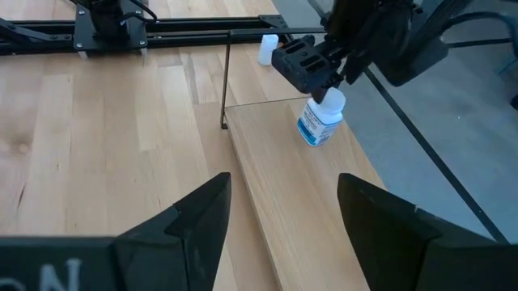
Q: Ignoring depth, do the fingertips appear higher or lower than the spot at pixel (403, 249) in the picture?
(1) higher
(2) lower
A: 1
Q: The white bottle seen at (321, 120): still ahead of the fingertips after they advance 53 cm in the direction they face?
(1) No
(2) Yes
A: 1
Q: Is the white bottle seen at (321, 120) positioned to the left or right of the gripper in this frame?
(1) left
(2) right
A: 2
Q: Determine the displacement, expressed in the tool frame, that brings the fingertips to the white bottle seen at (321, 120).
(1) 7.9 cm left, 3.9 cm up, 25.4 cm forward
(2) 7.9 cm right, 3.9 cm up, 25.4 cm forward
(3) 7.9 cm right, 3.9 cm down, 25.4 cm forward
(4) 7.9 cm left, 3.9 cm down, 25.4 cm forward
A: 3
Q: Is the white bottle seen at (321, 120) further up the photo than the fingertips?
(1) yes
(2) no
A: 1
